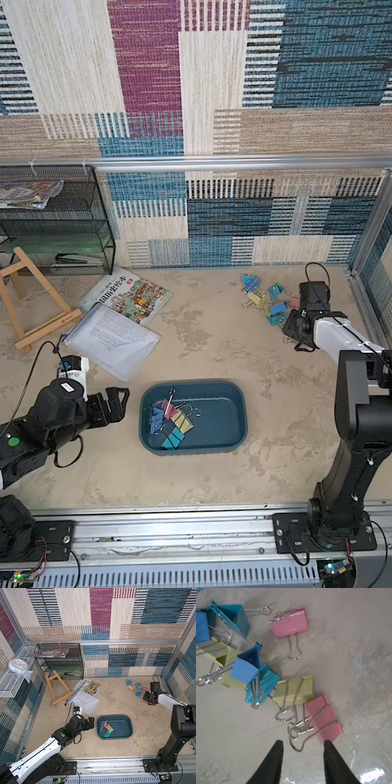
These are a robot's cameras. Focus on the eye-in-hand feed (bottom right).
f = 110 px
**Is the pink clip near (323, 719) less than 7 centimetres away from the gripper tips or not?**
Yes.

